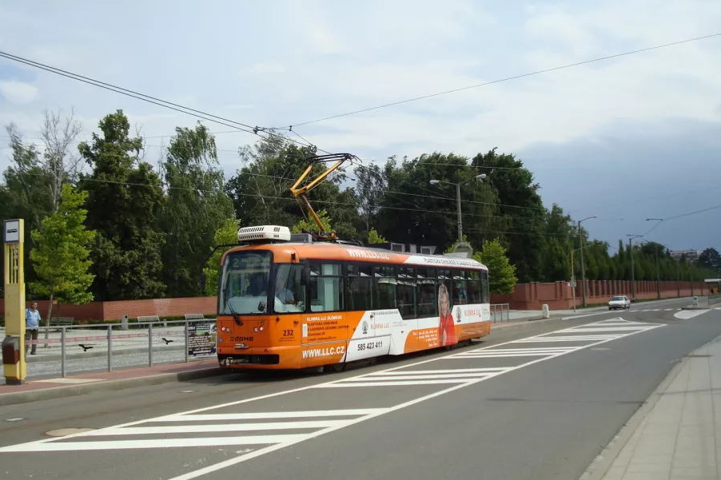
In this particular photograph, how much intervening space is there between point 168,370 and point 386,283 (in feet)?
20.1

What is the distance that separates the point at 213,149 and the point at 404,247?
1664 inches

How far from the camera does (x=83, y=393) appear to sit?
46.1 feet

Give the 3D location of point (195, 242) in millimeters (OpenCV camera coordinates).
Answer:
(-14110, 205, 59264)

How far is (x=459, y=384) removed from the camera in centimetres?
1402

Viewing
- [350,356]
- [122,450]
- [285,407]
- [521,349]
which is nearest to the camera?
[122,450]

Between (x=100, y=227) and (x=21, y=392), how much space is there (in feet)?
142

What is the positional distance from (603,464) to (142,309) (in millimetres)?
46499

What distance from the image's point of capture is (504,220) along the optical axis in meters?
77.4

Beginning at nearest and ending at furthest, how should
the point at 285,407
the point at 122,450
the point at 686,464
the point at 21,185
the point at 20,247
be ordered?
1. the point at 686,464
2. the point at 122,450
3. the point at 285,407
4. the point at 20,247
5. the point at 21,185

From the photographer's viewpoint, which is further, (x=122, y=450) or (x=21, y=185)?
(x=21, y=185)

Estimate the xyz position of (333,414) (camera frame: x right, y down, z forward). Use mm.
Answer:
(-409, 2674, 10596)

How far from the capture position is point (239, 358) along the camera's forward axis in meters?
15.5

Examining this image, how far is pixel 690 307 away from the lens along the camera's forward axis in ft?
206

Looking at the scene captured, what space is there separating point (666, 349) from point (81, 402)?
1726cm

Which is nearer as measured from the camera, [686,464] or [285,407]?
[686,464]

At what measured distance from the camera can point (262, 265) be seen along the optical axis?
1557cm

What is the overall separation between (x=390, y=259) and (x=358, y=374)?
397 centimetres

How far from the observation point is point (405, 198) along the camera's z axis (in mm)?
76535

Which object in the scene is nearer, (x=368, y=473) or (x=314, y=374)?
(x=368, y=473)

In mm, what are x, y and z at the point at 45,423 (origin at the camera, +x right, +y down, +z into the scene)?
(-4773, 2783, 10477)

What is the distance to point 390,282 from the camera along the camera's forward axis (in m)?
19.2

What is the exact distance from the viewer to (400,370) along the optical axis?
56.0ft
